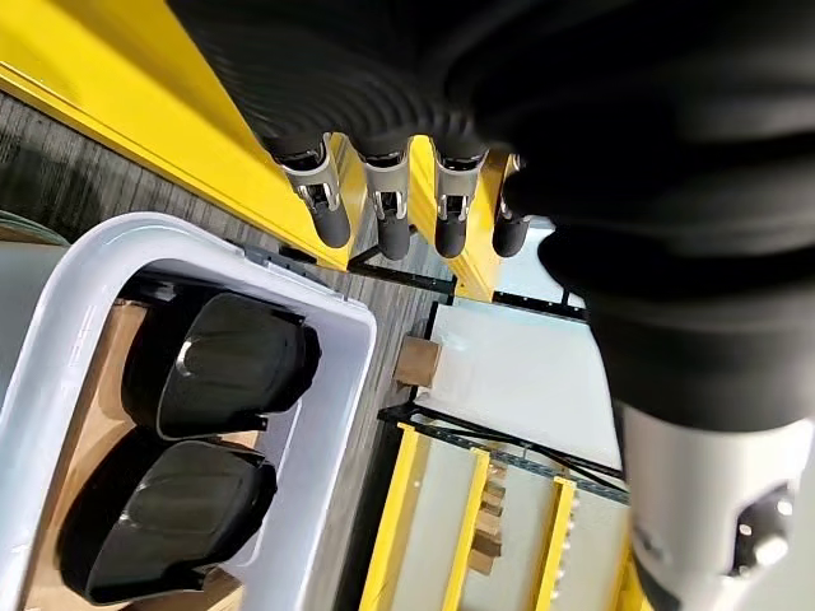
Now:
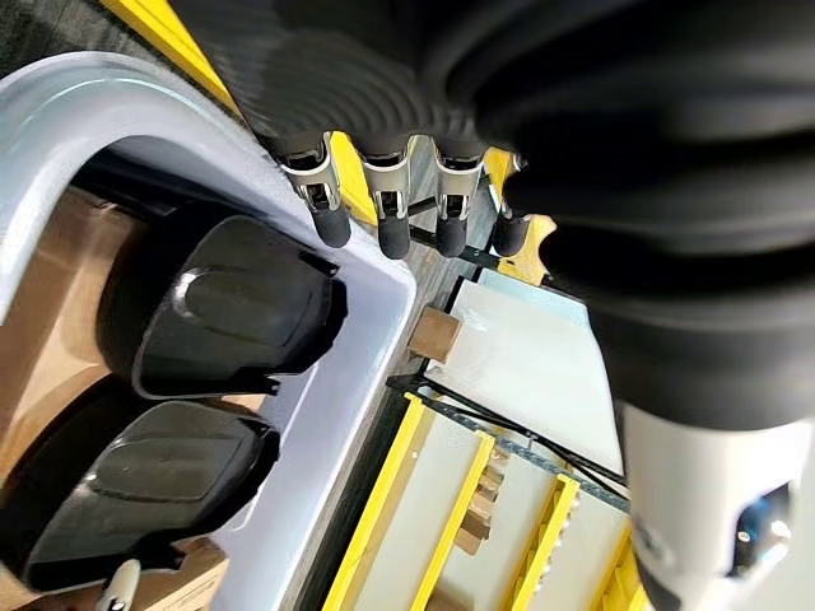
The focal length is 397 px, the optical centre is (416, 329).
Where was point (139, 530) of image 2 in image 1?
[166, 559]
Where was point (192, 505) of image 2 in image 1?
[207, 538]
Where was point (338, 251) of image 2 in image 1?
[302, 304]
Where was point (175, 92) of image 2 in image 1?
[175, 227]
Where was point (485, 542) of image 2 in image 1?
[498, 560]
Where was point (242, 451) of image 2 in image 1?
[244, 487]
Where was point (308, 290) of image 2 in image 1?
[283, 340]
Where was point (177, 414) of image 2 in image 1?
[188, 455]
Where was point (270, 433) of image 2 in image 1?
[266, 466]
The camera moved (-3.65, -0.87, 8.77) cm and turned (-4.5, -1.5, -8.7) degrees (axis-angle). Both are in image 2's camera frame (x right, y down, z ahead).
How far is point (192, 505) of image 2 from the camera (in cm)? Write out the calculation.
Match in image 1: (207, 538)
Lens distortion: small
Corrected for the turn = (207, 538) rotated by (4.5, 1.5, 8.7) degrees = (201, 466)
Parallax in y = 466 - 505 = -39 px
Pixels from centre = 466 - 329 = 137 px
Depth = (focal length * move down - pixels from centre * move ahead) / parallax = (397 * (-0.87) - 137 * 8.77) / (-39) = (-345.39 - 1201.49) / (-39) = -1546.88 / (-39) = 39.7 cm
